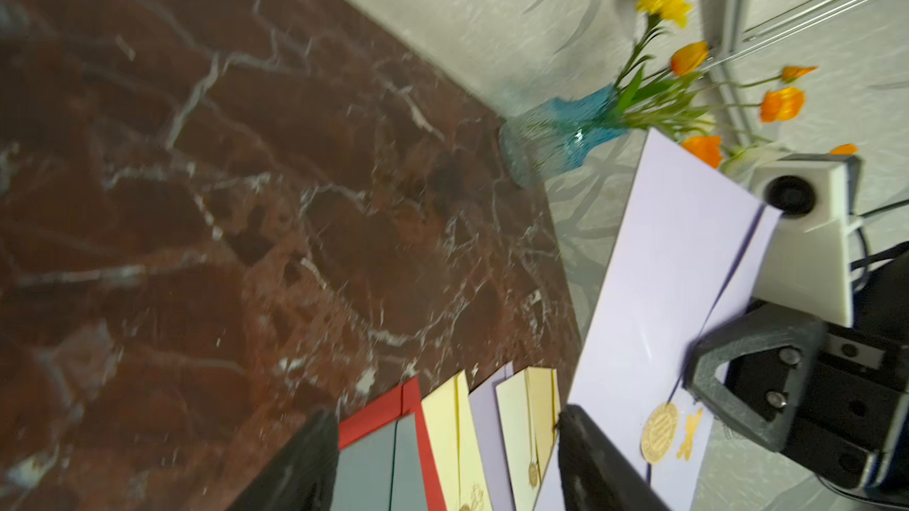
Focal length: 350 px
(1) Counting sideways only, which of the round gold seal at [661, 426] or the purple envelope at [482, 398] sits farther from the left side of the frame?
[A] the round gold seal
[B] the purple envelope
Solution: [A]
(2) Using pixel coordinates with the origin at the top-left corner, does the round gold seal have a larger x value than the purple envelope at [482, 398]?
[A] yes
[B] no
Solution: [A]
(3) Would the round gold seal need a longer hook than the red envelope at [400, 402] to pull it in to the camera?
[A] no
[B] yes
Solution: [A]
